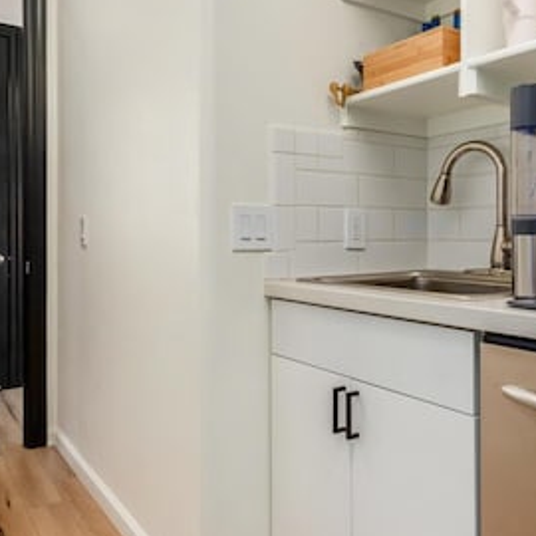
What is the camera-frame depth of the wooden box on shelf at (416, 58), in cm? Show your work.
Edge pixels: (362, 71), (460, 41)
Physical size parallel to the image plane ≈ 27.0 cm
Size in pixels = √((460 − 362)² + (71 − 41)²) = 102 px
Focal length ≈ 600 px
Depth = focal length × physical size ÷ size in pixels = 600 × 27.0 ÷ 102 = 158.8 cm
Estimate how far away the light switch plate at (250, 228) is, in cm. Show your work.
Edge pixels: (252, 204), (252, 252)
Physical size parallel to the image plane ≈ 12.7 cm
Size in pixels = 252 − 204 = 48 px
Depth = focal length × physical size ÷ size in pixels = 600 × 12.7 ÷ 48 = 158.8 cm
